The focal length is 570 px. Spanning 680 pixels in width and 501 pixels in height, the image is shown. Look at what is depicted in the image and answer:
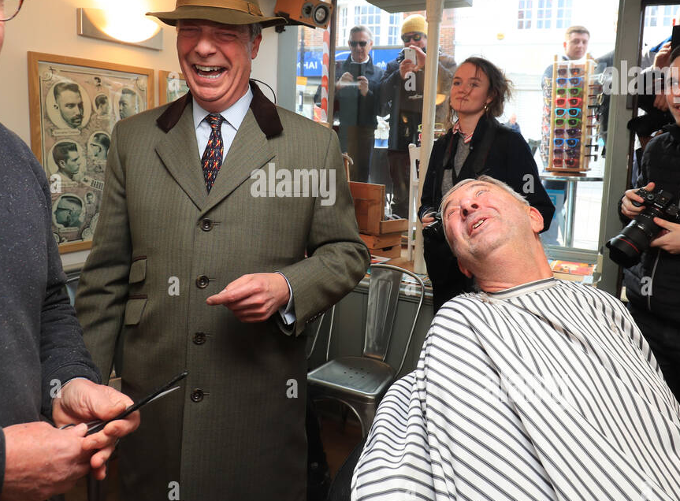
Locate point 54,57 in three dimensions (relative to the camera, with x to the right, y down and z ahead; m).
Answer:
(-1.55, -1.05, 2.95)

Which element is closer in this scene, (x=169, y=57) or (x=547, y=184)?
(x=169, y=57)

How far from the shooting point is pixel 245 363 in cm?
150

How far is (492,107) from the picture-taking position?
113 inches

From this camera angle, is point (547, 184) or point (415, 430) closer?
point (415, 430)

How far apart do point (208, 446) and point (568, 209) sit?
3.68 m

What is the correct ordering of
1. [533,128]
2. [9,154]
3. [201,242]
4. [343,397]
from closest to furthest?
[9,154], [201,242], [343,397], [533,128]

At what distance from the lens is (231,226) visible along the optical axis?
146cm

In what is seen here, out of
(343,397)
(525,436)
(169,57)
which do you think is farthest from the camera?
(169,57)

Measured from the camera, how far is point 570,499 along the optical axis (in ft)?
3.54

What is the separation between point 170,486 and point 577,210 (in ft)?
12.3

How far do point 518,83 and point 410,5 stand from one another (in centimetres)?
104

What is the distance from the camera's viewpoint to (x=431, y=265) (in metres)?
2.74

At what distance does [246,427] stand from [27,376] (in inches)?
27.5

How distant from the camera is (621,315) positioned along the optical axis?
5.20 ft

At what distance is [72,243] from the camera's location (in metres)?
3.15

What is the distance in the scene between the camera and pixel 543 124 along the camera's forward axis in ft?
14.6

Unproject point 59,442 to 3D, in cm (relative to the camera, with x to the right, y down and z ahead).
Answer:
(-39, 27, 78)

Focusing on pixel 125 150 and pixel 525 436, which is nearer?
pixel 525 436

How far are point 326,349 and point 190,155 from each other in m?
1.94

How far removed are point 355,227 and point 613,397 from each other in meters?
0.79

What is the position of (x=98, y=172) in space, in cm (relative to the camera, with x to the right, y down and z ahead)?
(-143, -46, 327)

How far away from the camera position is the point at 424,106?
164 inches
